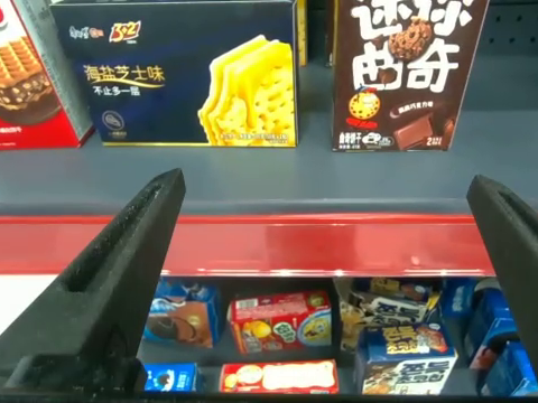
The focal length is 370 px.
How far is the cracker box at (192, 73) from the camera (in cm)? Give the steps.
Real size ≈ 15.6 cm
Edges: (76, 73), (294, 73)
Apparent size = 294 - 76 = 218 px
Distance = focal length × real size / apparent size = 370 × 15.6 / 218 = 26.5 cm
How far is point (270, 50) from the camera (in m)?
0.235
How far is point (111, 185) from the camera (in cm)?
25.8
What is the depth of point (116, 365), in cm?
7.7
